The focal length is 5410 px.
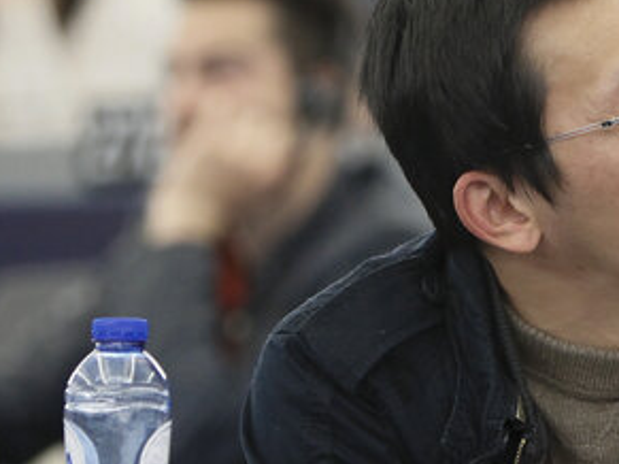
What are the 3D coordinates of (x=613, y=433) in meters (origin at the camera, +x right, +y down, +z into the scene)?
(0.27, 0.18, 4.77)

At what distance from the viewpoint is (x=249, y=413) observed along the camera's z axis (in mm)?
4944

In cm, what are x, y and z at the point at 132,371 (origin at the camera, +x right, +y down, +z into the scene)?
(-18, 14, 545)

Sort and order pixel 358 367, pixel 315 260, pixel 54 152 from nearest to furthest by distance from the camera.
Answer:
pixel 358 367 → pixel 315 260 → pixel 54 152

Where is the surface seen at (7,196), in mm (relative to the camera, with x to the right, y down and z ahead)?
(-541, -63, 9712)

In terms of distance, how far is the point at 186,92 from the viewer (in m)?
7.89

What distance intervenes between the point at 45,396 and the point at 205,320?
474 mm

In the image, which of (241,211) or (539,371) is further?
(241,211)

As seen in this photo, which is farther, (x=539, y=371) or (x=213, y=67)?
(x=213, y=67)

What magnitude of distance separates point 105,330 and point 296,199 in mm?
2881

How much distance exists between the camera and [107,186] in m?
9.44

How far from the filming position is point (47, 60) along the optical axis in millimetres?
10706

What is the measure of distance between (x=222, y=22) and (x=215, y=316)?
1.58ft

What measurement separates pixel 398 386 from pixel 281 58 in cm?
299

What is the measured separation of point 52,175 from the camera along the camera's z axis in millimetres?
9749

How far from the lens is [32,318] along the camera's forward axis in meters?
8.66

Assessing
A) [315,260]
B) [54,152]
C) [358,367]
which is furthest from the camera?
[54,152]

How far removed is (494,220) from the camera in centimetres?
487

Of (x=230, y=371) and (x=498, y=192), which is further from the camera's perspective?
(x=230, y=371)

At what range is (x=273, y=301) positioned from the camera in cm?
755

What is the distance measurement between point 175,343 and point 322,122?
0.55 m

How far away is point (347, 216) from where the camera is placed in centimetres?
745

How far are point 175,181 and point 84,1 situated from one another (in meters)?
2.82
